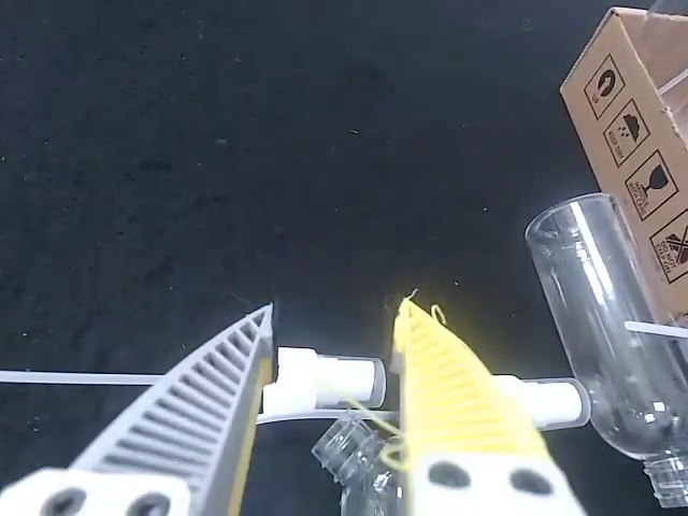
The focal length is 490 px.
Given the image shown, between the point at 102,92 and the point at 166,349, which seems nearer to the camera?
the point at 166,349

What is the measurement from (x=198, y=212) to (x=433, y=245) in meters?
0.140

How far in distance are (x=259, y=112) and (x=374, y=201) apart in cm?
10.6

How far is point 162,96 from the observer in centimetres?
34.1

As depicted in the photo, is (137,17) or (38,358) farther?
(137,17)

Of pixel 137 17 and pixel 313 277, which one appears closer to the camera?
pixel 313 277

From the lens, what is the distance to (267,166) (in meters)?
0.313

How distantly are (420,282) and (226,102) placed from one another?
0.609ft

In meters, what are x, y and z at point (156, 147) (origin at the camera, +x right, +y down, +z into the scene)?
(-0.113, -0.068, 0.313)

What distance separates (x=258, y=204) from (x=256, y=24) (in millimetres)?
186

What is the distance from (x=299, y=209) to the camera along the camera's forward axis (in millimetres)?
296

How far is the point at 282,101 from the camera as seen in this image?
34.8cm

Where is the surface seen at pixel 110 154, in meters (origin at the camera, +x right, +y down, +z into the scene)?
(-0.139, -0.063, 0.307)

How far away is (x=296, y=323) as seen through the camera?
0.256 m

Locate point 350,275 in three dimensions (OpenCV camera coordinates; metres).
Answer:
(0.010, 0.012, 0.274)

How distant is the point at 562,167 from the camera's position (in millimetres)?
333

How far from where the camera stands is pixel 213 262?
10.61 inches

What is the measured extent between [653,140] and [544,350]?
135 millimetres

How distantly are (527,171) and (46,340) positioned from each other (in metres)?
0.299

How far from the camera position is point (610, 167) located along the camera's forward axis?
12.43 inches

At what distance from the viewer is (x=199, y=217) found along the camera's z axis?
0.939ft
